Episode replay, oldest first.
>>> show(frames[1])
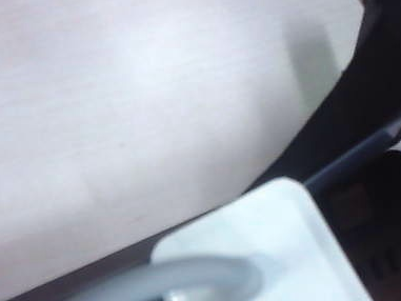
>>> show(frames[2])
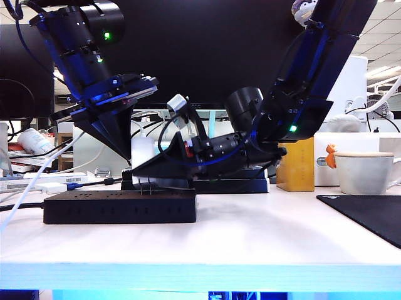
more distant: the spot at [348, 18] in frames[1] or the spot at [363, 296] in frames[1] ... the spot at [348, 18] in frames[1]
